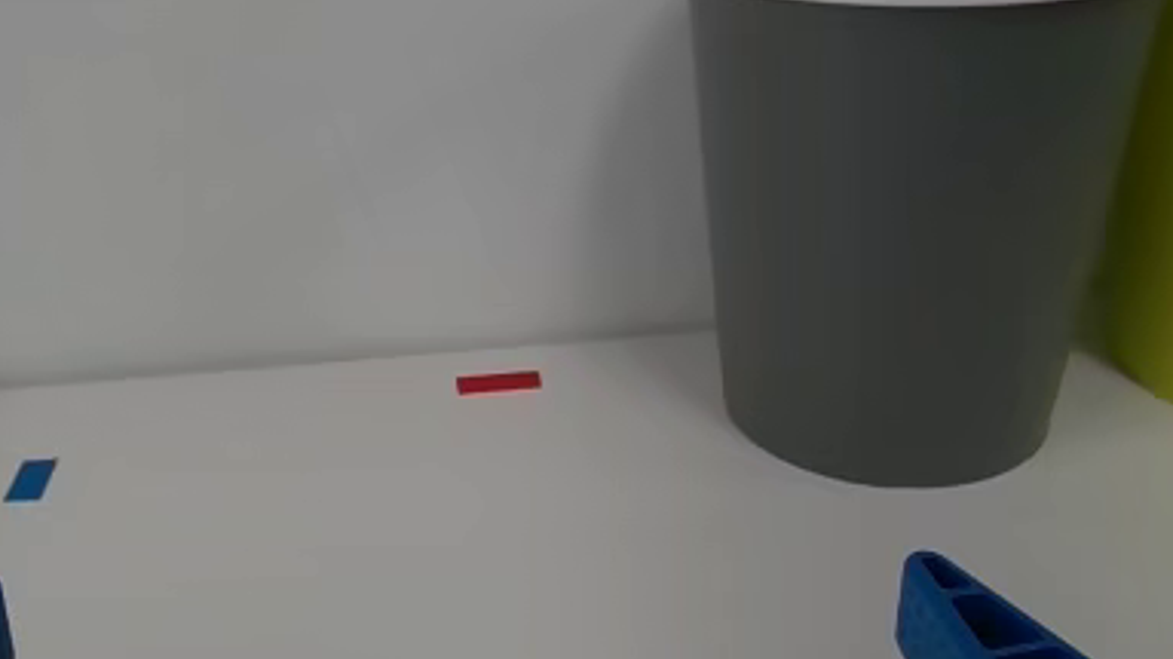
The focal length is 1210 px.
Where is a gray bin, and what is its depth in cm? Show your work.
Pixel: (911, 194)
Edge pixels: (705, 197), (1110, 197)
Span in the image = 1110 - 705 = 405 px
Actual span: about 16.4 cm
Distance from the camera = focal length * actual span / span in the image = 1210 * 16.4 / 405 = 49.0 cm
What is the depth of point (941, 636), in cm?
13.8
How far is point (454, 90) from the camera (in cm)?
62.5
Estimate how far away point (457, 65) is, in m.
0.620
